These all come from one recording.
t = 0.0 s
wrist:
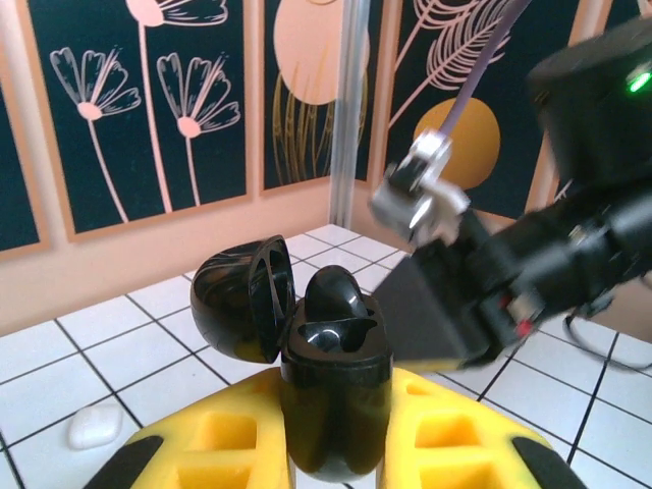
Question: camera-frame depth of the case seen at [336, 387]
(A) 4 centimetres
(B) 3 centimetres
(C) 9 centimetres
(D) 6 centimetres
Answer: (D) 6 centimetres

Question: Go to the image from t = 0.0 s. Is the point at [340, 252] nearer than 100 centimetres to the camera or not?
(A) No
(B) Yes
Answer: (B) Yes

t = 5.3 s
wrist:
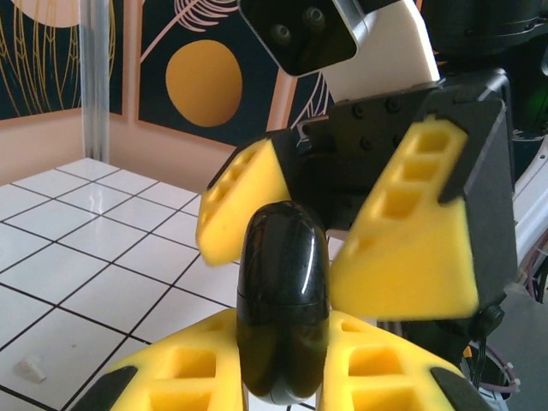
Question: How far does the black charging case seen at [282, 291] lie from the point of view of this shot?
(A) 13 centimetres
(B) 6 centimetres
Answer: (B) 6 centimetres

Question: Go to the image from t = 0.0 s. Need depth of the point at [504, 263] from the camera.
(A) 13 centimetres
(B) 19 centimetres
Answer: (B) 19 centimetres

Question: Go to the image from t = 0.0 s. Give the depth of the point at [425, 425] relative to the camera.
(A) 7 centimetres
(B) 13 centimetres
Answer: (A) 7 centimetres

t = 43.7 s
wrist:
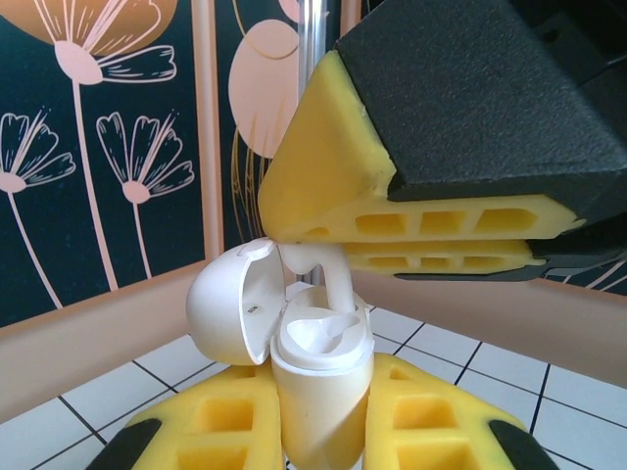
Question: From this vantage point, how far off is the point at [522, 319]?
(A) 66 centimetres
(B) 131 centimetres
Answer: (A) 66 centimetres

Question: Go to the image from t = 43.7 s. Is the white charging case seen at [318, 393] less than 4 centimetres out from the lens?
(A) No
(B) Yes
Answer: (A) No

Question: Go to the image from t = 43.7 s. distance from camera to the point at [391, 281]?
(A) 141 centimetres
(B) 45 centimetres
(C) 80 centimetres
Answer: (C) 80 centimetres

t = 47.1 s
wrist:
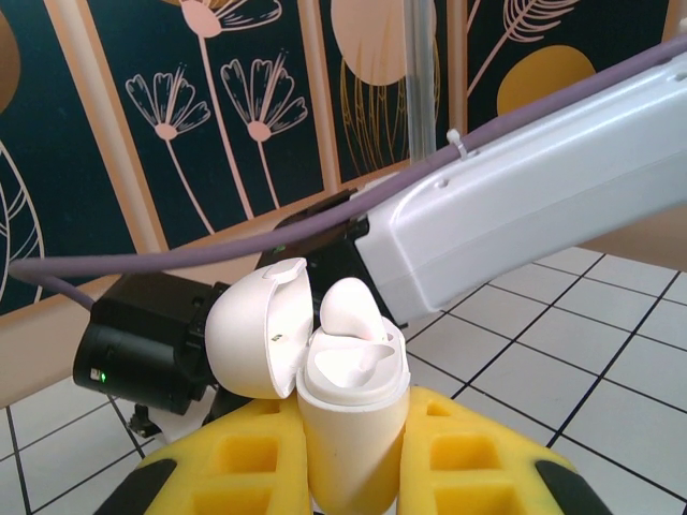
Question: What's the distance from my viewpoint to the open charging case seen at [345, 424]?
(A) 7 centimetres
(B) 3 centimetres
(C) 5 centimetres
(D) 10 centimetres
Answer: (A) 7 centimetres

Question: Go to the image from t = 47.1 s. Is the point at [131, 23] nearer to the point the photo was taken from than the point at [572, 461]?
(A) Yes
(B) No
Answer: (B) No

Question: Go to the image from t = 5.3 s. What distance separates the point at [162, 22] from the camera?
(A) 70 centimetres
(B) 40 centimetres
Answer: (A) 70 centimetres

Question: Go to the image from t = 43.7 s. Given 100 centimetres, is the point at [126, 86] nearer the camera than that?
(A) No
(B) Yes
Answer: (B) Yes

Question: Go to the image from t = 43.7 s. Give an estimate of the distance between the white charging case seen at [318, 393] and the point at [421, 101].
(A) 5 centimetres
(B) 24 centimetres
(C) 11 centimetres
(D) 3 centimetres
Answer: (A) 5 centimetres

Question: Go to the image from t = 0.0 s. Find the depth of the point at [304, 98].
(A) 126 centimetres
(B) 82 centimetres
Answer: (B) 82 centimetres

